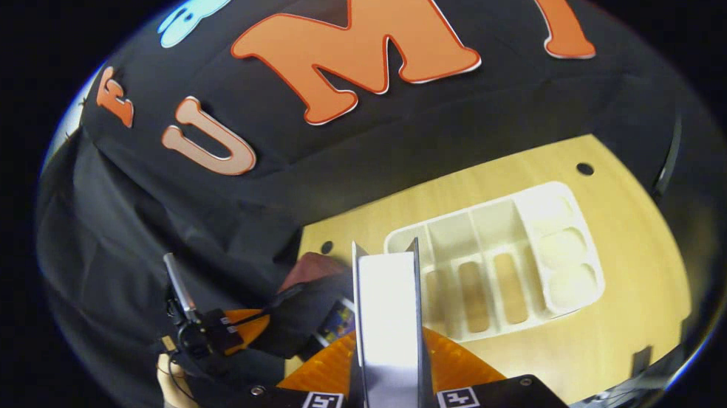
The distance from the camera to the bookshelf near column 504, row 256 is 17.7 inches.
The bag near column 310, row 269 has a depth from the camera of 23.1 inches.
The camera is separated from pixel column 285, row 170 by 23.3 inches.
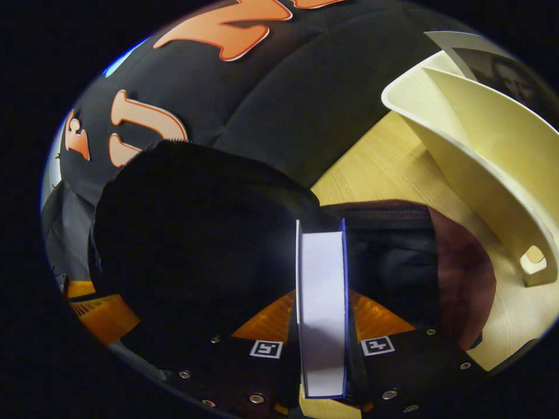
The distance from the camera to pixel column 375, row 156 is 14.4 inches.
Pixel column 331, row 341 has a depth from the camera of 3.5 inches.
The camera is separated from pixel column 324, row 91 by 12.0 inches.
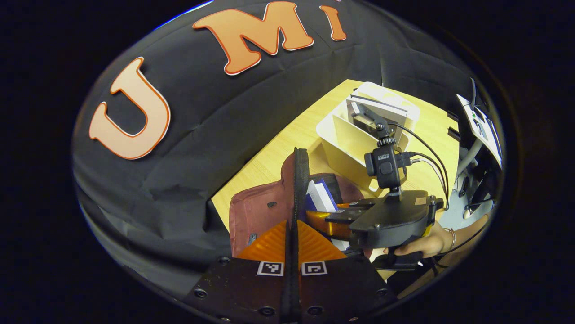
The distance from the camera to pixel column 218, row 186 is 24.0 inches.
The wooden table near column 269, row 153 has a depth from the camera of 25.7 inches.
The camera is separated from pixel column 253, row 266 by 2.4 inches.
